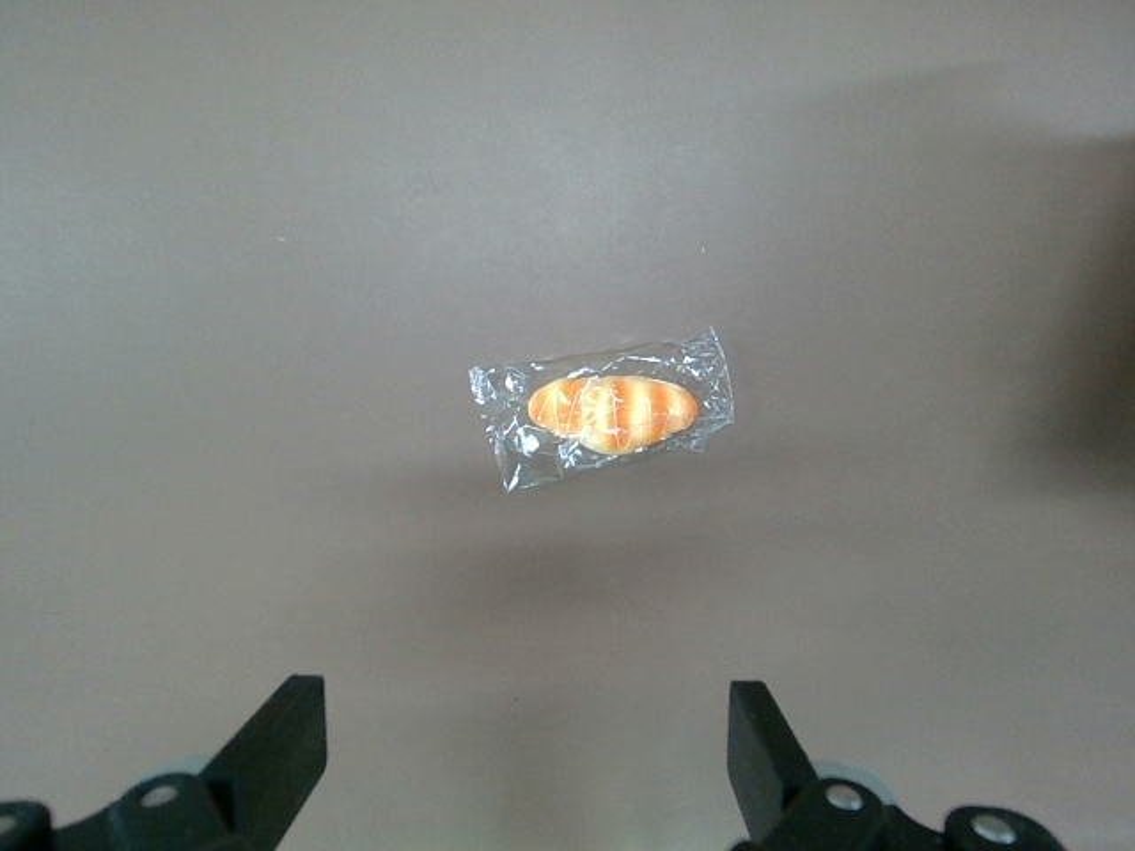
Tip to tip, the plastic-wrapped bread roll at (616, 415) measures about thirteen centimetres.
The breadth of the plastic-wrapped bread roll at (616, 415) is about six centimetres.
